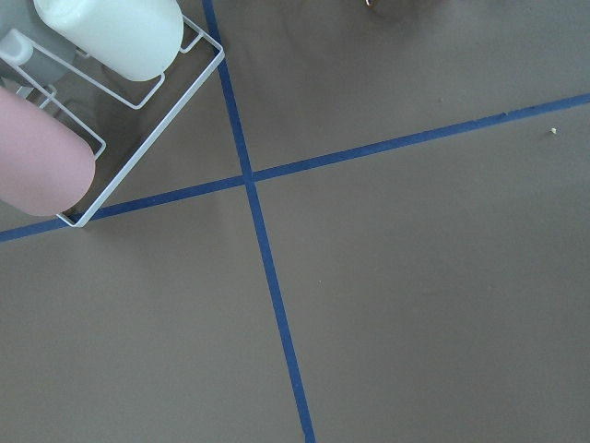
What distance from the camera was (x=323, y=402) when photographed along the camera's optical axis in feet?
1.34

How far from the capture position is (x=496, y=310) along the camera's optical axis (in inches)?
16.37

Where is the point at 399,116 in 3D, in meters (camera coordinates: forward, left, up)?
(0.428, -0.104, 0.107)

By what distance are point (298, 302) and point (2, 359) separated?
287mm

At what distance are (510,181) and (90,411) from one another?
1.516 ft

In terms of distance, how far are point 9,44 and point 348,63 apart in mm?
288

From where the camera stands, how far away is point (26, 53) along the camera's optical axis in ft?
0.87

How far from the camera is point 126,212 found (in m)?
0.42

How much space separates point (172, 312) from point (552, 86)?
17.30 inches

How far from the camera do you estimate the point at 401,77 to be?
16.95 inches

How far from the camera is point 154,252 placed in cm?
41.6

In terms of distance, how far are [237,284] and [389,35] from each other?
292 mm

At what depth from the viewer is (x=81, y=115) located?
1.386 ft

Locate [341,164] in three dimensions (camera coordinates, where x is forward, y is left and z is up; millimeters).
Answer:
(424, -46, 59)

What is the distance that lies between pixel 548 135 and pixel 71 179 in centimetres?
44.2

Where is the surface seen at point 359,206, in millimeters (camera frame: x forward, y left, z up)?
(421, -62, 17)

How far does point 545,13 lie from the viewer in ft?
1.43

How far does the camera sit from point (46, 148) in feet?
1.01
